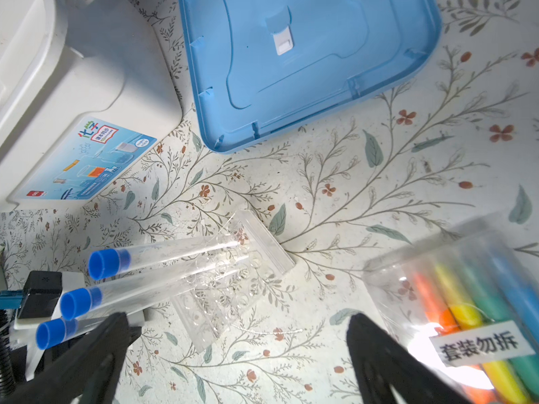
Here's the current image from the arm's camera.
the blue lid near <109, 261> L-R distance from jaws - 7 centimetres left.
sideways offset of the white storage bin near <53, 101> from fingertips - 16 centimetres left.
the white storage bin along-axis offset from the fingertips - 16 centimetres.
Camera frame vertical offset sign from the tool axis for the white storage bin - Up.
the blue lid near <109, 261> depth from viewpoint - 13 centimetres.
